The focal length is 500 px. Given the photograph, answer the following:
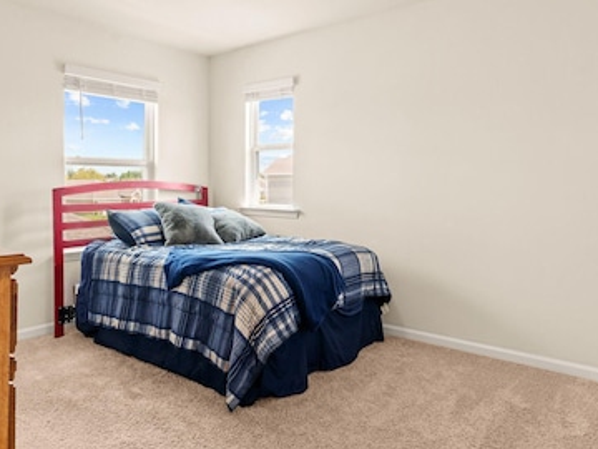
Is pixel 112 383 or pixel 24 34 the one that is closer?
pixel 112 383

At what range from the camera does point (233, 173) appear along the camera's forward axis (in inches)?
184

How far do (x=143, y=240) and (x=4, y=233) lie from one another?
928mm

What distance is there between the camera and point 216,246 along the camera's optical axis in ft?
11.6

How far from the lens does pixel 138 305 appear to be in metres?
3.11

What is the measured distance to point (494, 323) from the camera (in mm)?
3274

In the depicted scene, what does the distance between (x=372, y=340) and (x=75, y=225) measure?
2.31 m

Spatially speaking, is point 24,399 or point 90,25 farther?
point 90,25

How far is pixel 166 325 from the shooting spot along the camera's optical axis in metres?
2.93

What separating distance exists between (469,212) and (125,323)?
7.54ft

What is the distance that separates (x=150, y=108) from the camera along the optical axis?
4.34 meters

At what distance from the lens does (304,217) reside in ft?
13.7

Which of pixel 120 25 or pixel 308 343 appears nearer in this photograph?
pixel 308 343

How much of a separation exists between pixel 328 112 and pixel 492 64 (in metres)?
1.27

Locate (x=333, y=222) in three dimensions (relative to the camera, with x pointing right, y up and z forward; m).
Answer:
(0.26, 0.03, 4.00)

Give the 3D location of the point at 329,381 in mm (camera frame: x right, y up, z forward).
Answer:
(158, -837, 2824)

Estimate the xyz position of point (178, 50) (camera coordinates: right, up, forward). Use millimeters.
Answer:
(-1115, 1605, 4481)

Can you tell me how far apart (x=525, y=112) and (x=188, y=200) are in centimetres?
290

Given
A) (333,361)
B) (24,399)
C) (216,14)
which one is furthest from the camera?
(216,14)

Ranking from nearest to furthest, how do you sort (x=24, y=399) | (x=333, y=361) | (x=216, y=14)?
(x=24, y=399), (x=333, y=361), (x=216, y=14)

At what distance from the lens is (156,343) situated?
3.04 m

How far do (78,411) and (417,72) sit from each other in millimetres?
2894

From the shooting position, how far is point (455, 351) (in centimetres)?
339
